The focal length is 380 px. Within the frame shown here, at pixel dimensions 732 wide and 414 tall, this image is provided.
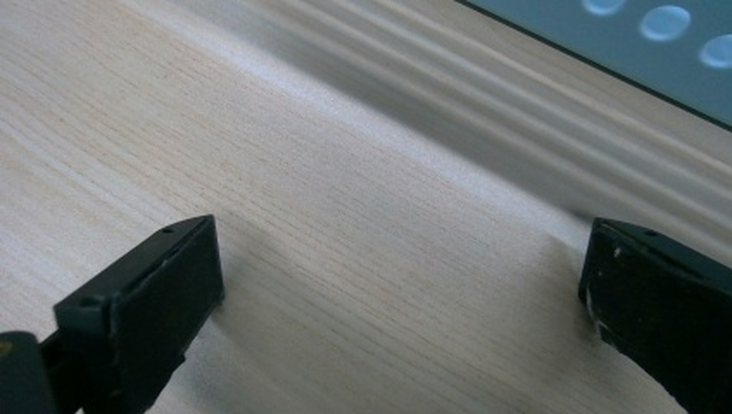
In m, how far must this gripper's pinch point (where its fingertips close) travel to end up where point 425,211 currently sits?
0.014

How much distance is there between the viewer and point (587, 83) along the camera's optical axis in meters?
0.110

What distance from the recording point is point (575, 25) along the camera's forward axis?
10.1 centimetres

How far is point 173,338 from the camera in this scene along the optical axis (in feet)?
0.219

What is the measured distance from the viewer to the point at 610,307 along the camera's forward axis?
0.077 metres

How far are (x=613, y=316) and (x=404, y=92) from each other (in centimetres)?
7.6

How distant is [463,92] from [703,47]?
0.183 feet

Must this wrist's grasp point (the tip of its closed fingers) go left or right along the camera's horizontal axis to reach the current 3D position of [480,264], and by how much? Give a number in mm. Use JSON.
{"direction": "right", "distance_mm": 21}

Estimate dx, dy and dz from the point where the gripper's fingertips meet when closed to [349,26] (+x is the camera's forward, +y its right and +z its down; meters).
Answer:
(0.003, -0.014, -0.062)

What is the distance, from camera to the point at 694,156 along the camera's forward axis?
10.4 cm

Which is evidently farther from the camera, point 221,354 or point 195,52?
point 195,52

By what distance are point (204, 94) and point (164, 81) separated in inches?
0.52

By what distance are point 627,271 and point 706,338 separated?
0.051 feet

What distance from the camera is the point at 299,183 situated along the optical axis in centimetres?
10.4

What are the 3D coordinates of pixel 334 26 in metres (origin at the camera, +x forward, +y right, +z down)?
(0.116, -0.010, -0.056)

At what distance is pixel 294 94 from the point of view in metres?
0.110

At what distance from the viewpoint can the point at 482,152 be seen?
0.105 m

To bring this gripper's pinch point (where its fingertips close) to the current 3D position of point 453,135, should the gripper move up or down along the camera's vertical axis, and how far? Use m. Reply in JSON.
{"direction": "up", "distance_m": 0.027}

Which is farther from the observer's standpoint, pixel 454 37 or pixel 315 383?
pixel 454 37

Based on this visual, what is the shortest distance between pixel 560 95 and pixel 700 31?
0.104 ft

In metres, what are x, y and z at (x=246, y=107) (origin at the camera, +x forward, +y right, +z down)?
(0.109, -0.035, -0.029)

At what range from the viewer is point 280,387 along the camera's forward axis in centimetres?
9.1

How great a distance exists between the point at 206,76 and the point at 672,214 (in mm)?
137

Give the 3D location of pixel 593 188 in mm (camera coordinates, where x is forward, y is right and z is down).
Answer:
(102, 62, -5)
